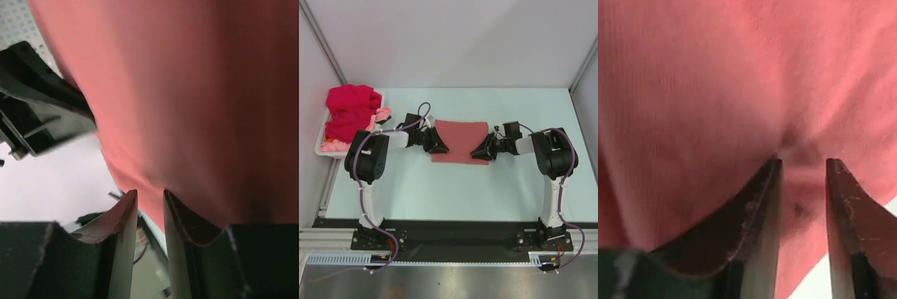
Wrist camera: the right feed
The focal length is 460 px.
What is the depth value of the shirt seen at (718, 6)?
It's roughly 9.9 centimetres from the lens.
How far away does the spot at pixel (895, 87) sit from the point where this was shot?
The depth is 17.7 centimetres.
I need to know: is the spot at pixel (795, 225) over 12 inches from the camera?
nope
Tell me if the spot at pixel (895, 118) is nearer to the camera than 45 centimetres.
yep
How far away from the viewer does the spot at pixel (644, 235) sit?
11.3 centimetres from the camera.
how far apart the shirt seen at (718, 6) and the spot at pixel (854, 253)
5.8 centimetres
